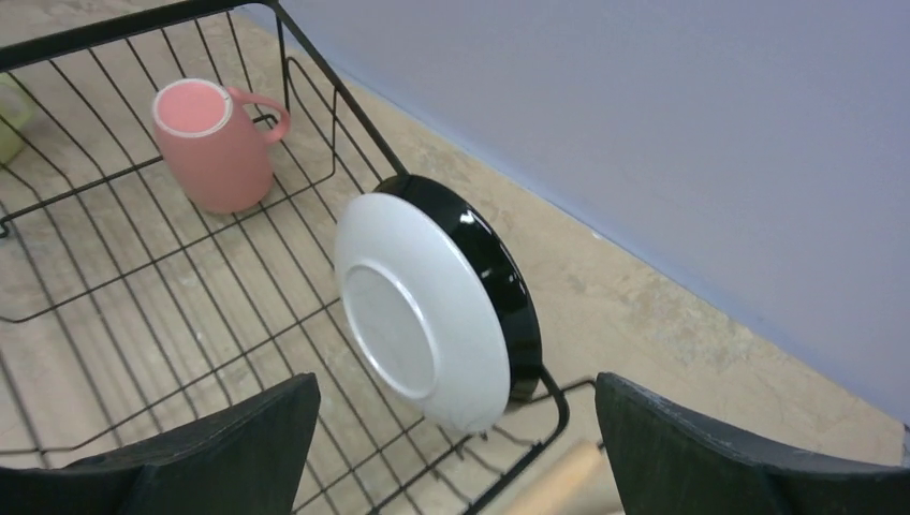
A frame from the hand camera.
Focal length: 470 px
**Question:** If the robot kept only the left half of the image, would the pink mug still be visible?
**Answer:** yes

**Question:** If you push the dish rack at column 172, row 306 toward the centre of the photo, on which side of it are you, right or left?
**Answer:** left

